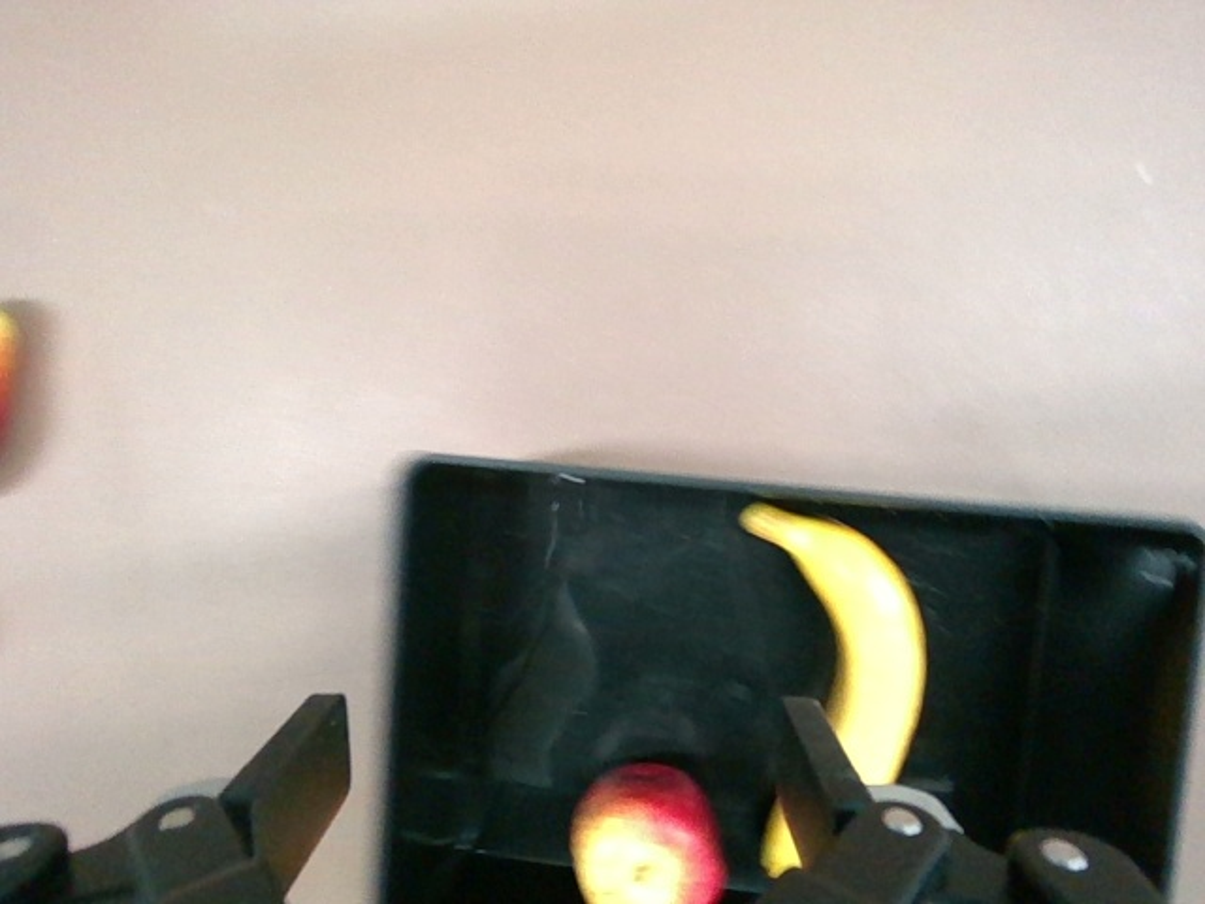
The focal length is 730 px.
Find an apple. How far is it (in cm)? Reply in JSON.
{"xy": [646, 829], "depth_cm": 33.4}
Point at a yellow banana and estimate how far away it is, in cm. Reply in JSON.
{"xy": [876, 695], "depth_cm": 33.7}
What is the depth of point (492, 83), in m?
0.387
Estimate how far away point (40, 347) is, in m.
0.422
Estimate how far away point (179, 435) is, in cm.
41.5
